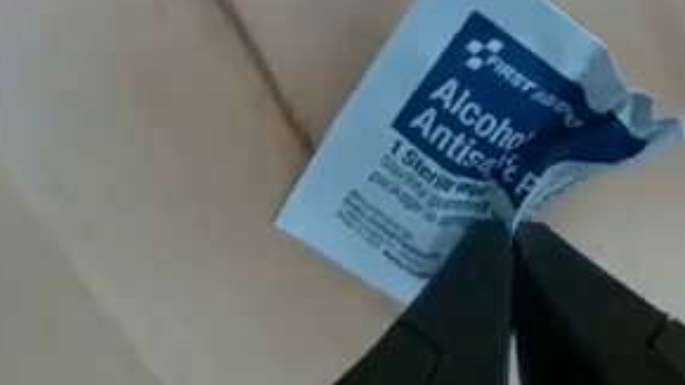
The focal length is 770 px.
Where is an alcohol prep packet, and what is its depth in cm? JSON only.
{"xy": [494, 109], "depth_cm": 10.6}
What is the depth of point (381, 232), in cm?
11.1
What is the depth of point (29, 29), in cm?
10.2
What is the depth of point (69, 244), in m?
0.110
